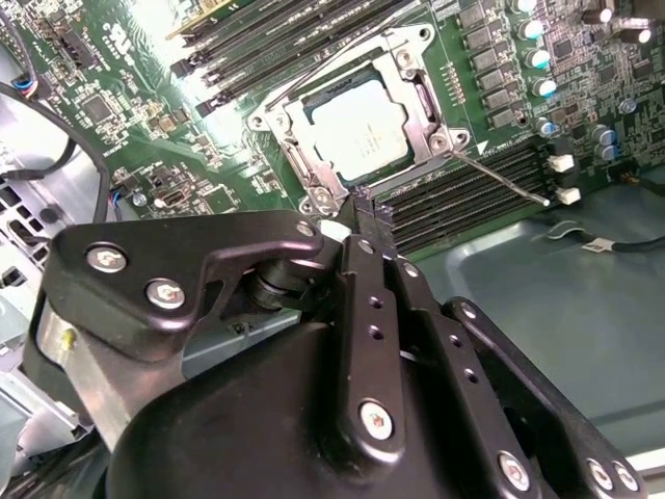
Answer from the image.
The distance of the surface at (579, 246) from the surface at (319, 270) is about 167mm.
The surface at (53, 88) and the surface at (245, 171) are 107mm apart.
Between the surface at (456, 42) and the surface at (245, 149), the lens is nearest to the surface at (456, 42).
Along the optical axis, the surface at (53, 88) lies beyond the surface at (319, 270) by 105mm.
The surface at (579, 246) appears at a camera distance of 212mm.
The z-distance from the camera to the surface at (245, 171) is 234mm.
